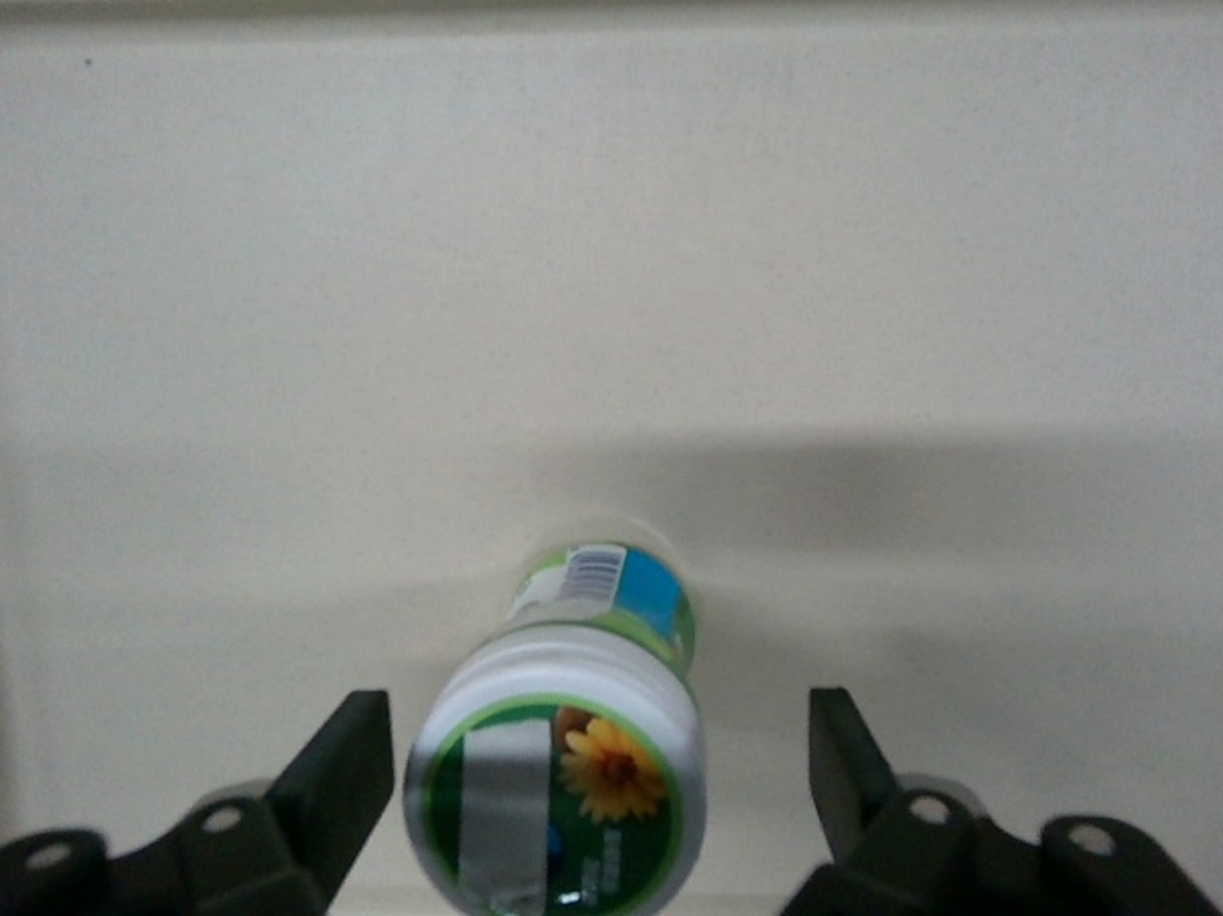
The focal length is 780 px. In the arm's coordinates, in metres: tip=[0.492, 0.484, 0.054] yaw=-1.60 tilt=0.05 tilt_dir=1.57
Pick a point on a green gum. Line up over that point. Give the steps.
Green gum: at (561, 772)
Where the gripper would land: (603, 700)
Error right in the image: about -0.005 m
Error up in the image: about -0.003 m
Image right, in the arm's axes = (cos(yaw), sin(yaw)) = (cos(-1.60), sin(-1.60)) = (-0.029, -1.000)
Image up, in the arm's axes = (-sin(yaw), cos(yaw)) = (1.000, -0.029)
Move = error right * image right + error up * image up = -0.005 * (-0.029, -1.000) + (-0.003) * (1.000, -0.029) = (-0.003, 0.005) m
Target = tip + move = (0.492, 0.484) + (-0.003, 0.005) = (0.489, 0.489) m
Distance to move = sqrt((-0.003)^2 + 0.005^2) = 0.006 m
Lined up already (within 0.02 m)? 0.006 < 0.02, so yes
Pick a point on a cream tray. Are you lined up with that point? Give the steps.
Cream tray: at (603, 254)
Where the gripper would land: (603, 700)
Error right in the image: about -0.005 m
Error up in the image: about 0.094 m
Image right, in the arm's axes = (cos(yaw), sin(yaw)) = (cos(-1.60), sin(-1.60)) = (-0.029, -1.000)
Image up, in the arm's axes = (-sin(yaw), cos(yaw)) = (1.000, -0.029)
Move = error right * image right + error up * image up = -0.005 * (-0.029, -1.000) + 0.094 * (1.000, -0.029) = (0.094, 0.002) m
Target = tip + move = (0.492, 0.484) + (0.094, 0.002) = (0.586, 0.486) m
Distance to move = sqrt(0.094^2 + 0.002^2) = 0.094 m
Lined up (within 0.02 m)? 0.094 >= 0.02, so no
